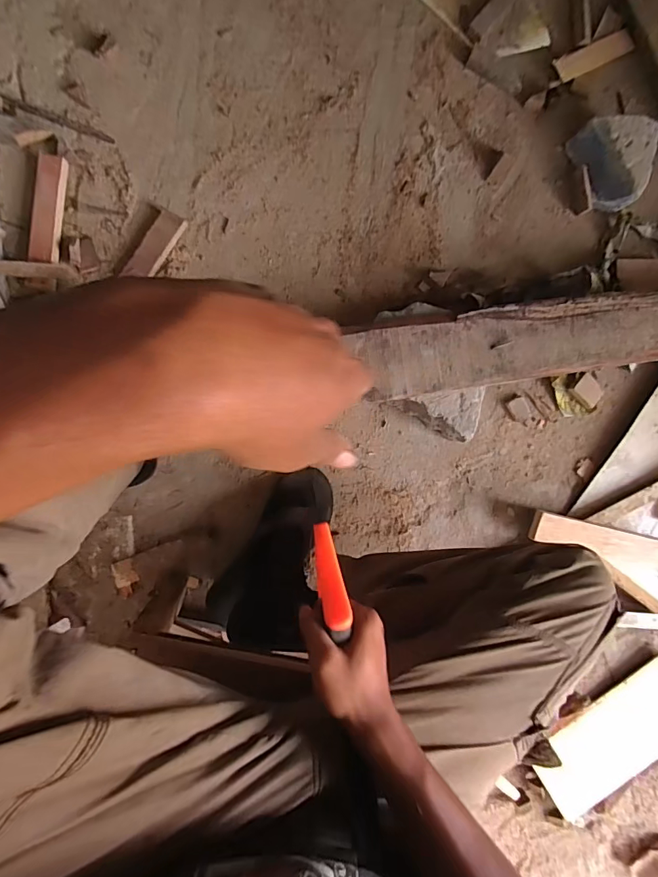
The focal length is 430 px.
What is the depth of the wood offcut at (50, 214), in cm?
63.1
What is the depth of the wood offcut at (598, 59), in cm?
74.9
